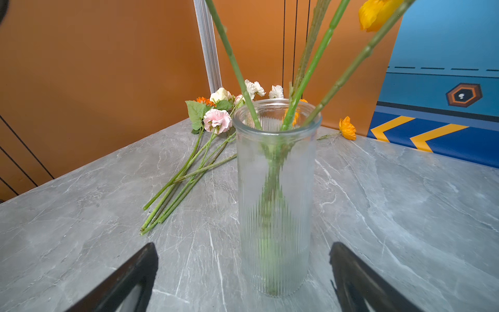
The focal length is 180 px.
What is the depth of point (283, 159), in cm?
12.1
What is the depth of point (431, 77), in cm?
36.8
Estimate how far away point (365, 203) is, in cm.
30.0
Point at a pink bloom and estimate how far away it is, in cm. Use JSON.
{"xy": [217, 120], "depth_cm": 48.3}
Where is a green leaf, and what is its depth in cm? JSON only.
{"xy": [224, 104], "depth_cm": 62.3}
